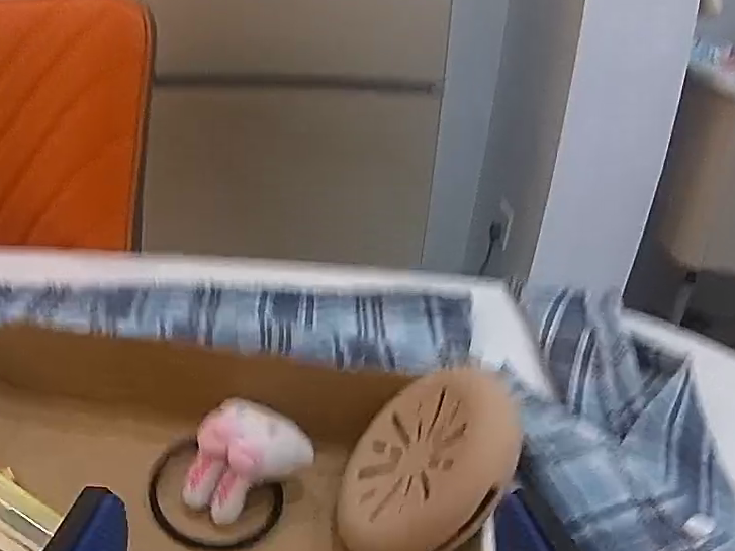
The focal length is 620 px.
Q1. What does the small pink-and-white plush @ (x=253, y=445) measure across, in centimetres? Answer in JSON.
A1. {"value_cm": 3.3}

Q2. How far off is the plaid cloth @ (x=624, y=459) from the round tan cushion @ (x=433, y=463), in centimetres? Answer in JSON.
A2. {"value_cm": 9.8}

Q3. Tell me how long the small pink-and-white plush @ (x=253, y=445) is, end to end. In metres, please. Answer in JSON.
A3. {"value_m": 0.053}

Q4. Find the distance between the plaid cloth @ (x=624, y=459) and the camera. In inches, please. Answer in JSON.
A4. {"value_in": 9.4}

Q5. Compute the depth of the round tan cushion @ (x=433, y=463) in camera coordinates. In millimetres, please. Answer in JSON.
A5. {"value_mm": 207}

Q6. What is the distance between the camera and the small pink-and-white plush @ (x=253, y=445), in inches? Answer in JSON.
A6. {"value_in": 9.3}

